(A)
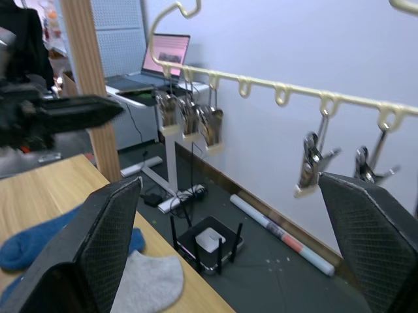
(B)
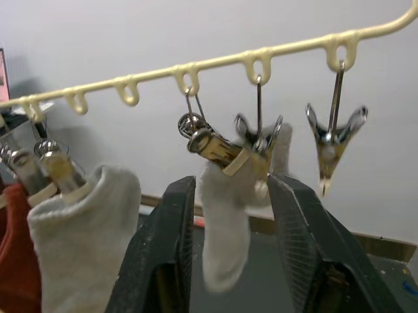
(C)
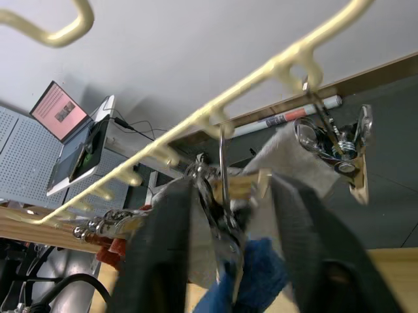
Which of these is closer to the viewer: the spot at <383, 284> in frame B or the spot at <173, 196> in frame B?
the spot at <383, 284> in frame B
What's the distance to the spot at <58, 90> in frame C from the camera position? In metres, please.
1.056 meters
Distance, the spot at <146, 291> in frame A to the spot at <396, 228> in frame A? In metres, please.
0.342 meters
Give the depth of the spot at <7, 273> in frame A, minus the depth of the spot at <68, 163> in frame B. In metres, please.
0.199 meters
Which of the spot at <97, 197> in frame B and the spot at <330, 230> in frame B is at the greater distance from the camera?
the spot at <97, 197> in frame B
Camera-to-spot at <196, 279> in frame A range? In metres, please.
0.354 meters
